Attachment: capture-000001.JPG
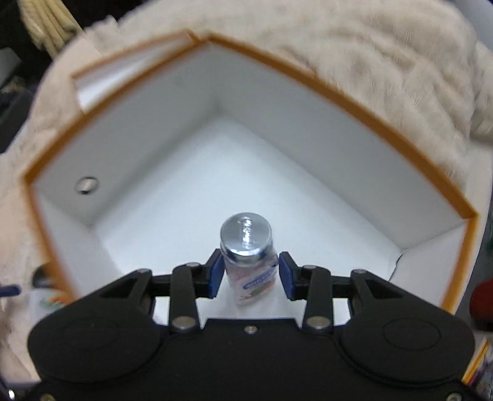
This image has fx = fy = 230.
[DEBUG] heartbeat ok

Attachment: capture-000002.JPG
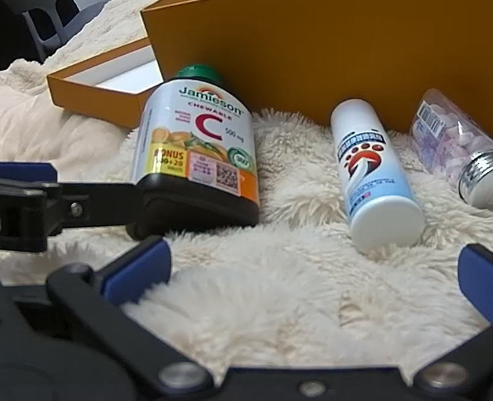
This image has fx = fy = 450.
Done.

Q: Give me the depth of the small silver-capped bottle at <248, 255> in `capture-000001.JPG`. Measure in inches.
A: 4 inches.
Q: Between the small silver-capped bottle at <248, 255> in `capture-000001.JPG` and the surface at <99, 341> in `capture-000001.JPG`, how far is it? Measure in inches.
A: 3 inches.
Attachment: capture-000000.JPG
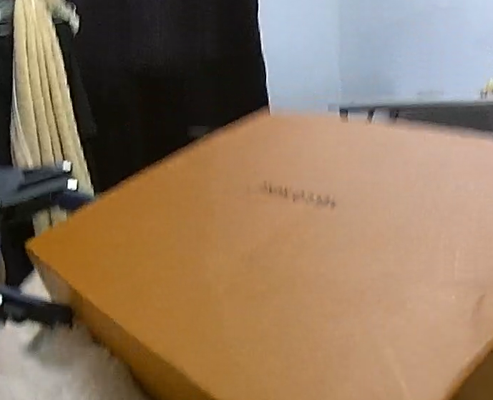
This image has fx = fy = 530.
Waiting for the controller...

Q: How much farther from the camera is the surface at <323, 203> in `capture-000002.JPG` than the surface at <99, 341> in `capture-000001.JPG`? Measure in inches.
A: 8 inches.
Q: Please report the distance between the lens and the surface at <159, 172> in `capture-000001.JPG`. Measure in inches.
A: 9 inches.
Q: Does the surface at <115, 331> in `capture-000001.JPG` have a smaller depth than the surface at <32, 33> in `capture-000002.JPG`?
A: Yes.
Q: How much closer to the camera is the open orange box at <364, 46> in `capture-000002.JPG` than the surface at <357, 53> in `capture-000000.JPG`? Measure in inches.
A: 108 inches.
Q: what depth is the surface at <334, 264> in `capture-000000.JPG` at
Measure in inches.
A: 6 inches.
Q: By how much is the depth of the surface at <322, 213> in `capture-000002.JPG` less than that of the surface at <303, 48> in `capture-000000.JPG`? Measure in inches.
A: 108 inches.
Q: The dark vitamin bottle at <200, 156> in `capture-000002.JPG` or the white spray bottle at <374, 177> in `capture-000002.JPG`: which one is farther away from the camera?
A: The dark vitamin bottle.
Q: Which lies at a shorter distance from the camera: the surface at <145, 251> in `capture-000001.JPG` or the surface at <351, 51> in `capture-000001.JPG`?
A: The surface at <145, 251> in `capture-000001.JPG`.
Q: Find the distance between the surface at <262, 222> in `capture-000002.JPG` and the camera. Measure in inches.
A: 10 inches.
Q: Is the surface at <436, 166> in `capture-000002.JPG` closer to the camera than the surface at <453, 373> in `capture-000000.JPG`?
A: No.
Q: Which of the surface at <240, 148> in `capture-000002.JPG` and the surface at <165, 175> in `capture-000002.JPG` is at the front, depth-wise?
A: The surface at <165, 175> in `capture-000002.JPG`.
